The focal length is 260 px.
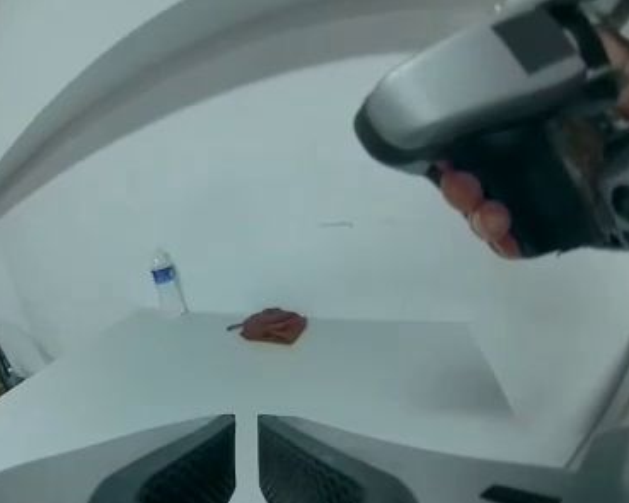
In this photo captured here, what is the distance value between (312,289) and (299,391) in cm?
25.5

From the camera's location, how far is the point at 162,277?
0.603 m

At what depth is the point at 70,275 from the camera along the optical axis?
74.1 centimetres

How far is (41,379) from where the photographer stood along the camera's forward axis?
0.322 metres

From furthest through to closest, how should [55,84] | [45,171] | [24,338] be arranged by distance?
[24,338], [45,171], [55,84]

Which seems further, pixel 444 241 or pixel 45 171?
pixel 45 171

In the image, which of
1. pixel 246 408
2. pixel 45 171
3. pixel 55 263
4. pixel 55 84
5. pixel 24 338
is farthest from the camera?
pixel 24 338

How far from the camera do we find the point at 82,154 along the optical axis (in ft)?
1.954

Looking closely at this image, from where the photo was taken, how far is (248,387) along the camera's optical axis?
1.253ft

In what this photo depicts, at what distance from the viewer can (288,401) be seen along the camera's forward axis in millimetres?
358

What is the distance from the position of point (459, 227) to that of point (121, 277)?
93.6 centimetres

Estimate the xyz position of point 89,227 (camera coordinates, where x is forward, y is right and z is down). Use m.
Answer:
(0.660, -0.742, -0.113)

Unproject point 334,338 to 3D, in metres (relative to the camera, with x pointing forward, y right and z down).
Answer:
(0.524, 0.047, 0.178)

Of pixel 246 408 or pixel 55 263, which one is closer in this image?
pixel 246 408

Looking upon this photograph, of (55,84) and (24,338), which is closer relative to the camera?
(55,84)

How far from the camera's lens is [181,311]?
2.137 feet

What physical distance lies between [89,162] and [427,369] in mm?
1026

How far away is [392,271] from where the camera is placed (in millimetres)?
557

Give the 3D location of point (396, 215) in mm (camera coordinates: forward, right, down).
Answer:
(529, 162, -72)

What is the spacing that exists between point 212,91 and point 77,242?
732mm

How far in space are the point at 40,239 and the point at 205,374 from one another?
1.086m

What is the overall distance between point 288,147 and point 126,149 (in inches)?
17.91

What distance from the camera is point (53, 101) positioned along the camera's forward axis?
42.1cm
